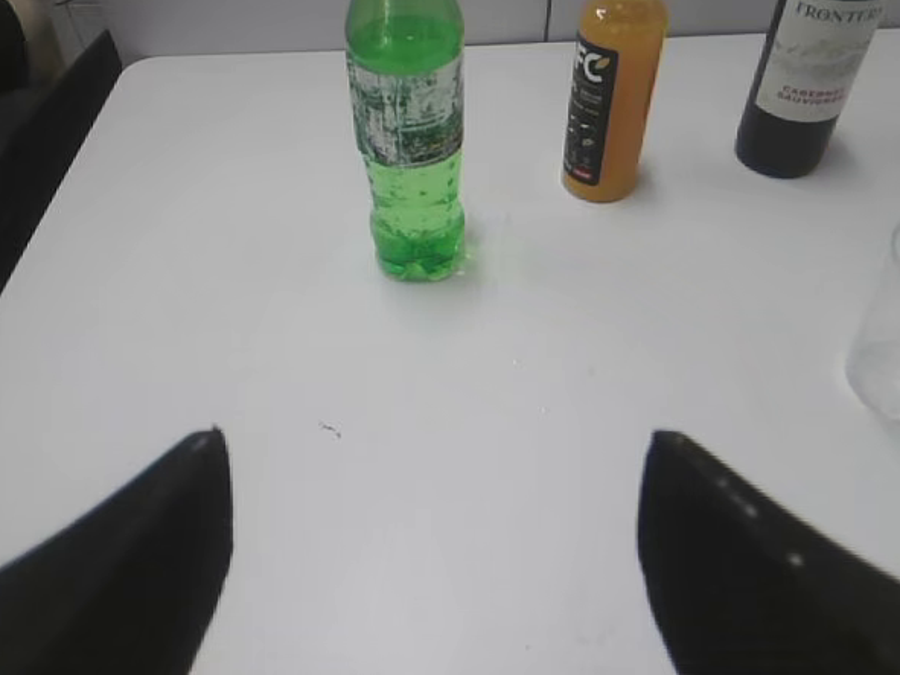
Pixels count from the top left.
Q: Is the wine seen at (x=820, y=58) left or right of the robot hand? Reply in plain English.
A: Compared with the jaws, the wine seen at (x=820, y=58) is off to the right.
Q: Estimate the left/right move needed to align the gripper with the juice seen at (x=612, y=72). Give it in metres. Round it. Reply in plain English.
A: Measured left/right from the fingertips, the juice seen at (x=612, y=72) sits 0.11 metres right.
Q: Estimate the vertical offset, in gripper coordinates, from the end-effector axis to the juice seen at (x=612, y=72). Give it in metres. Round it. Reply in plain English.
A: For the arm to point straight at the juice seen at (x=612, y=72), its up/down shift in the tool frame is 0.04 metres up.
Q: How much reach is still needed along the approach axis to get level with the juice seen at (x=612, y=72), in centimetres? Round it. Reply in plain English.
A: To be level with the juice seen at (x=612, y=72), the gripper must still advance 34 centimetres.
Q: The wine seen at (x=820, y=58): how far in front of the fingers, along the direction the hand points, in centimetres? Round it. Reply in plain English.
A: Counting only the direction the gripper points, the wine seen at (x=820, y=58) is ahead of the jaw tips by 36 centimetres.
